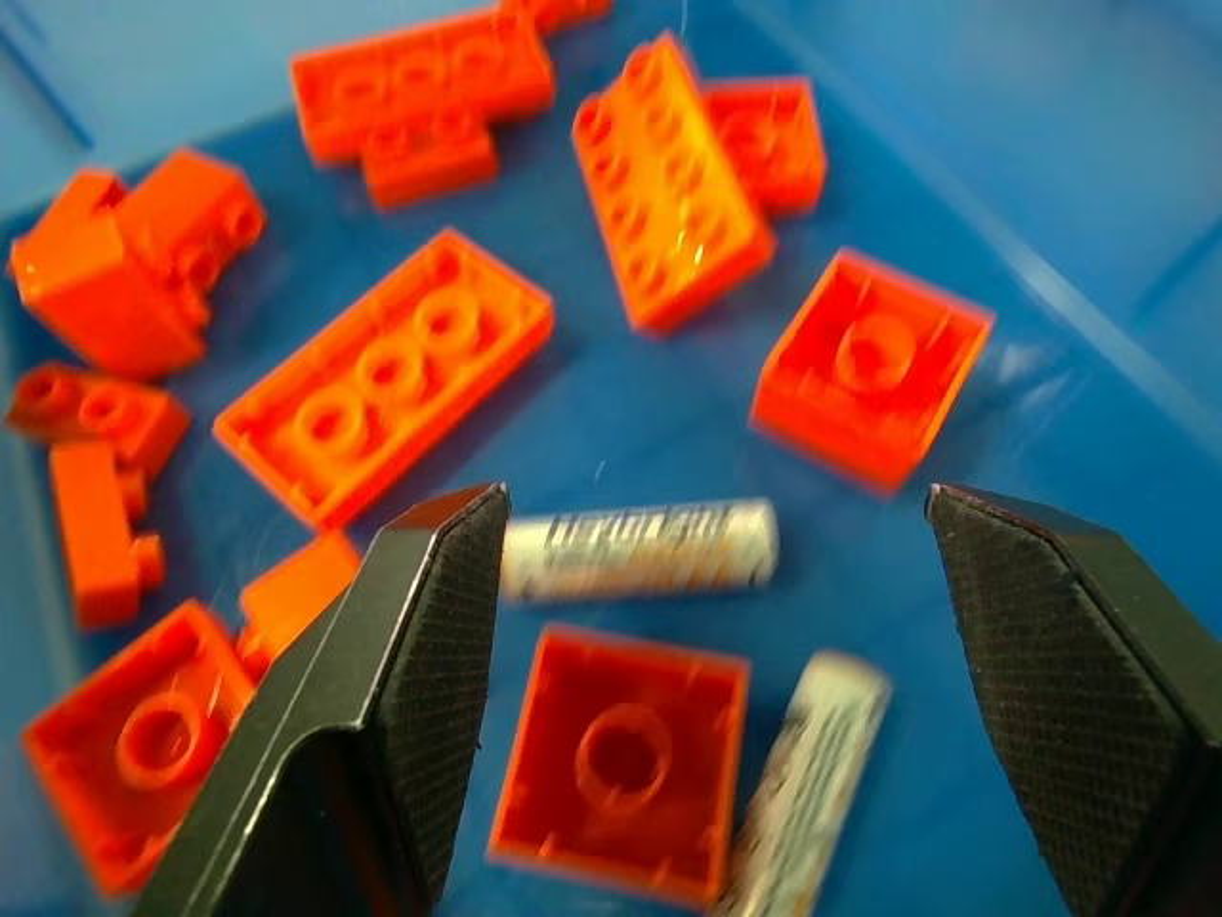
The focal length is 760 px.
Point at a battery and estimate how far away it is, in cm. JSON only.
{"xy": [640, 547], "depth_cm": 13.2}
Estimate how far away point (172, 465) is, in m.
0.153
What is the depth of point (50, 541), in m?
0.142
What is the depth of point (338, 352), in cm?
15.1
